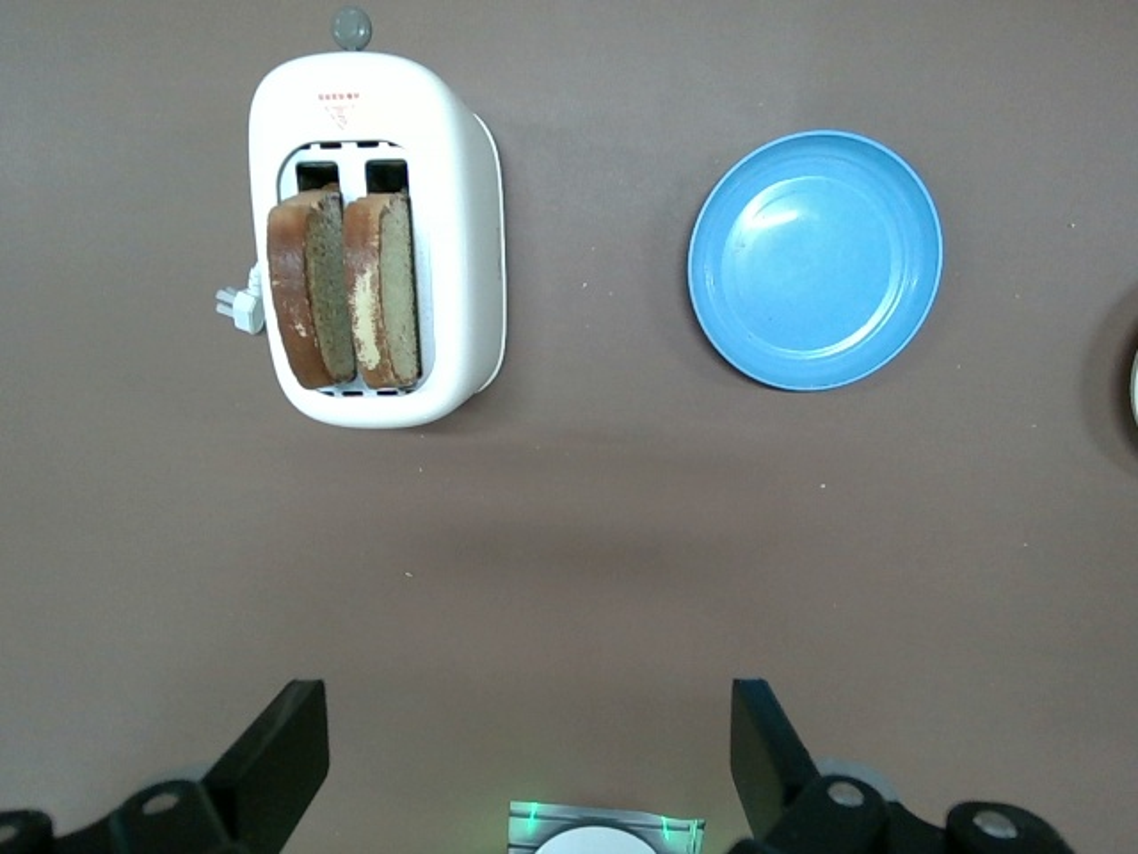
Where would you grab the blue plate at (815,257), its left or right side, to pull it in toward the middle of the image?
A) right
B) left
B) left
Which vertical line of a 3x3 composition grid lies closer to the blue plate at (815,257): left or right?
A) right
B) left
A) right
